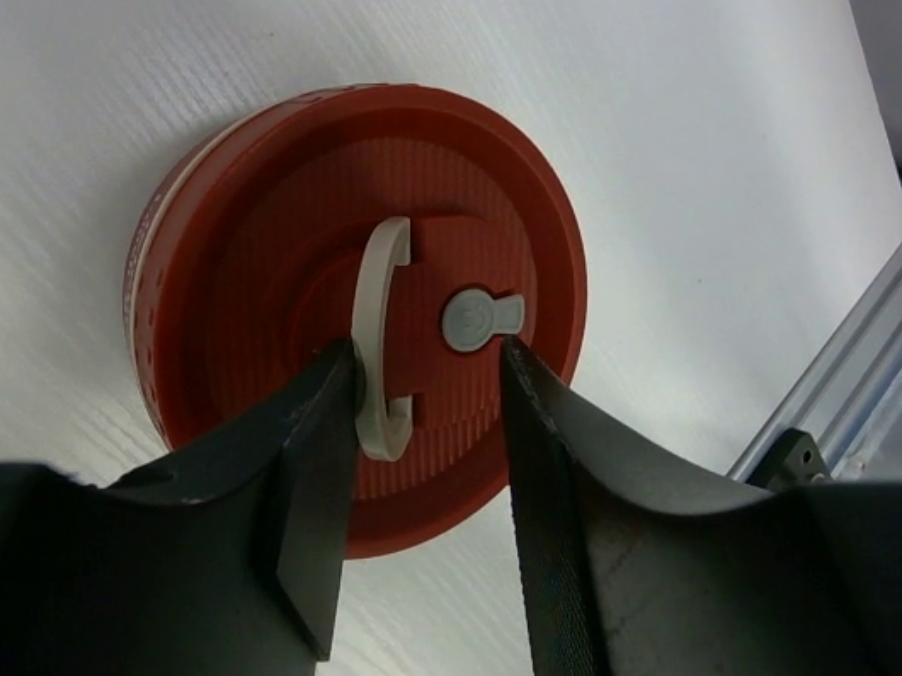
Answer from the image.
[request] How far is the red lid beyond where the jaws currently end, along the gripper axis?
[reply] 0.4 inches
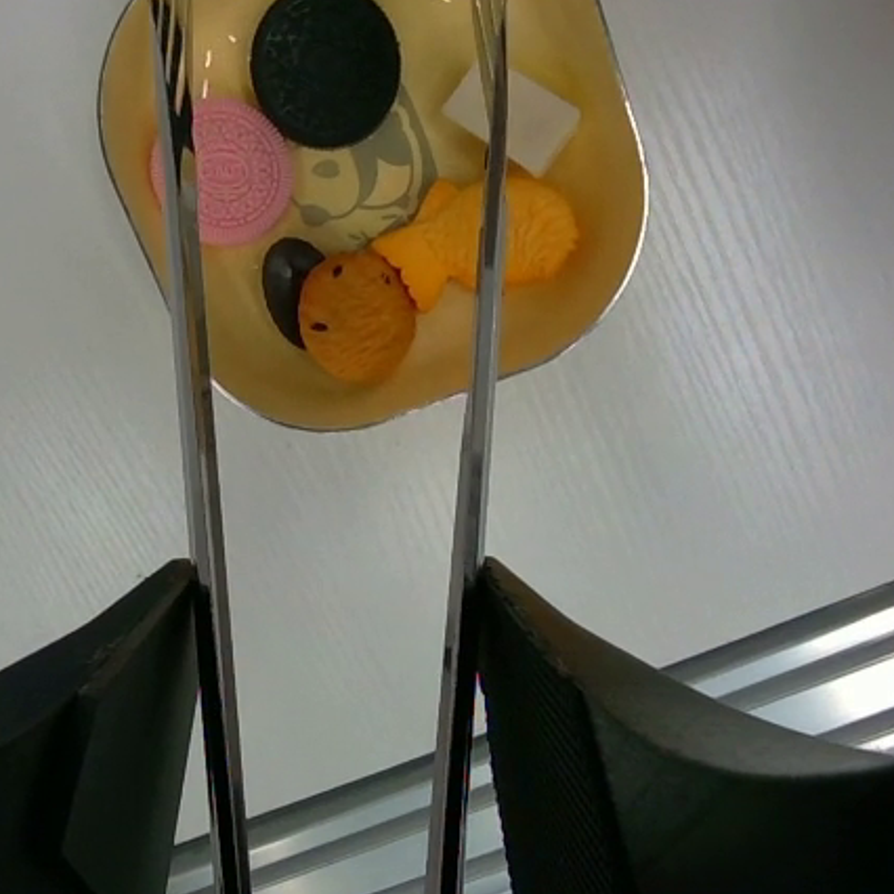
[request] How far is the pink disc beyond where the jaws currently end, along the gripper axis?
[reply] 6.1 inches
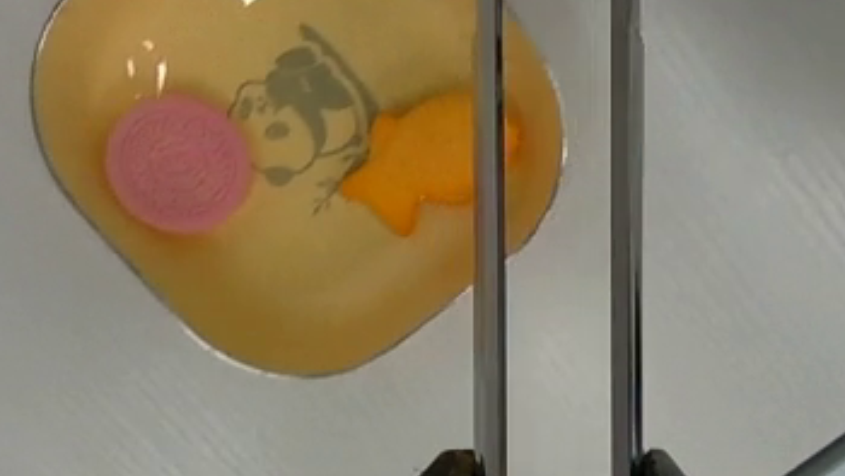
[request] How far is the pink round cookie beyond where the jaws currently end, along the gripper axis?
[reply] 6.4 inches
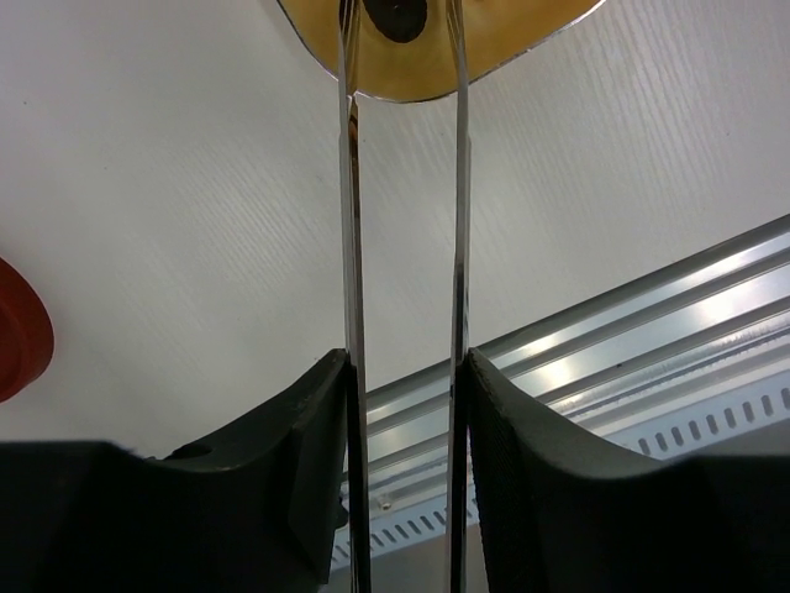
[request] How far is the red lid beyond where the jaws currently end, along the gripper axis?
[reply] 3.3 inches
